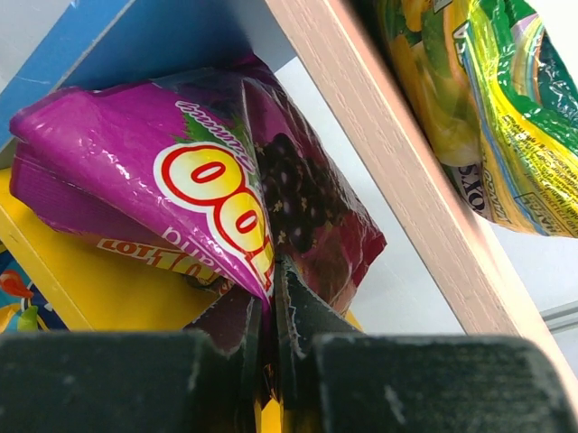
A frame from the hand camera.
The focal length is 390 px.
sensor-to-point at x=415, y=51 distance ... 126mm.
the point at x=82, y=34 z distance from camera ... 105mm.
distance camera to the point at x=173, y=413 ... 30mm.
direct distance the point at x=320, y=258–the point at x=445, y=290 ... 72mm.
